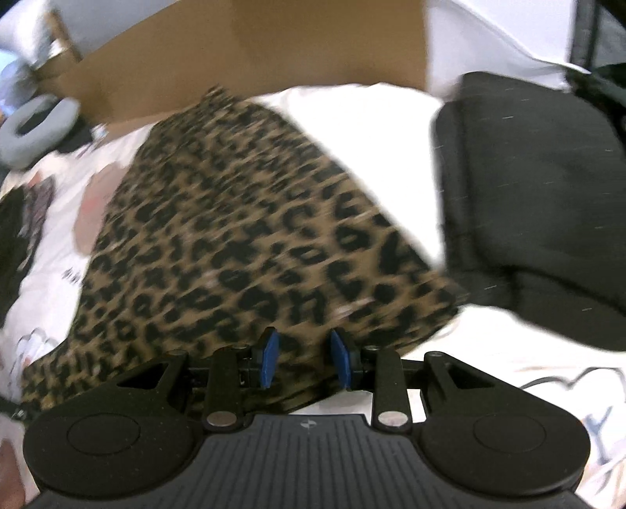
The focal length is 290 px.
Quick one: depth of the white printed sheet @ <364, 129>? [inches] Roughly is fine.
12 inches
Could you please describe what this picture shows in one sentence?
A black two-fingered gripper is positioned over a leopard-print cloth lying on a white printed sheet, with a black padded item on the right and a grey neck pillow on the left.
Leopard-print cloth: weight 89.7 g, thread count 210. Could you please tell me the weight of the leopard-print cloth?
89.7 g
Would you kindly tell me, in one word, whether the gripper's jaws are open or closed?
Open
Depth to the spot at <72, 338>, please. [inches] Roughly is fine.
8 inches
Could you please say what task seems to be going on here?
Handling or folding a cloth
